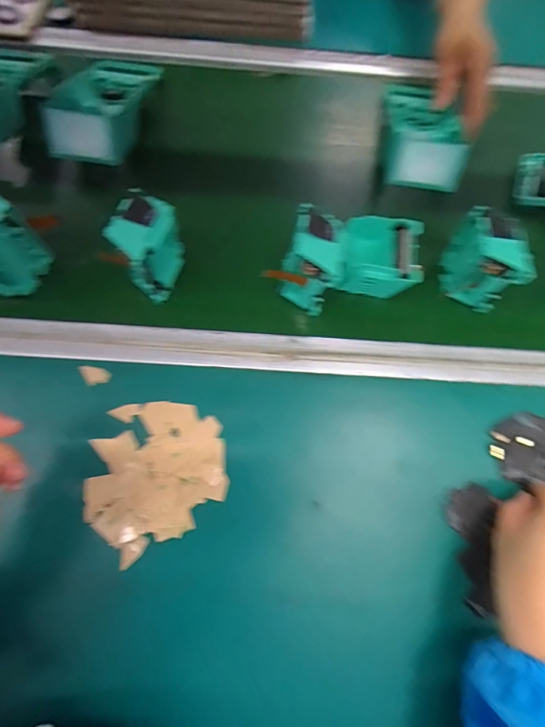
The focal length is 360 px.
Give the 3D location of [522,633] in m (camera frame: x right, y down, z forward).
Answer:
(0.155, 0.167, 0.222)

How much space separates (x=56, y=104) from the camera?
0.410 m

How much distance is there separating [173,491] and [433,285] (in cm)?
33.8

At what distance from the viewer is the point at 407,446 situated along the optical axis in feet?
1.060

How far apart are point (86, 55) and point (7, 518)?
1.784 ft

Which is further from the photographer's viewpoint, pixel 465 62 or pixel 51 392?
pixel 465 62

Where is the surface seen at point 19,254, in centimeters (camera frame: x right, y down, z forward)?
(-24.2, -10.4, 33.9)

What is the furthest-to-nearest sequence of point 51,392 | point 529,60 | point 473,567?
point 529,60
point 51,392
point 473,567

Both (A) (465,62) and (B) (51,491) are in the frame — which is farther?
(A) (465,62)

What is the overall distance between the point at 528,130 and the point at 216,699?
0.811 meters

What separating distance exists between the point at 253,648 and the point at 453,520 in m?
0.191

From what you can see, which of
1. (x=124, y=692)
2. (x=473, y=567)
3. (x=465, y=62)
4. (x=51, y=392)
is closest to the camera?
(x=124, y=692)

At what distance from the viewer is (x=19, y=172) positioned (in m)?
0.425

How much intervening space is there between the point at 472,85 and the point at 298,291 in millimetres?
331

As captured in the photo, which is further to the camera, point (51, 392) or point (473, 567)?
point (51, 392)

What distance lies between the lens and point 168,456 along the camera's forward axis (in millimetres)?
307

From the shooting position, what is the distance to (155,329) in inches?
13.79

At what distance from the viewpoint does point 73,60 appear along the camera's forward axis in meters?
0.467

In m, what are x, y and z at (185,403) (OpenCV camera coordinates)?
(-0.081, 0.037, 0.333)

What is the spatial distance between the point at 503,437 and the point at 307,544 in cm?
20.3

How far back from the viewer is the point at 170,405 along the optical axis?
328mm

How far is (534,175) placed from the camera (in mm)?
433

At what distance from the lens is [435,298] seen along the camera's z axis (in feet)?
1.283
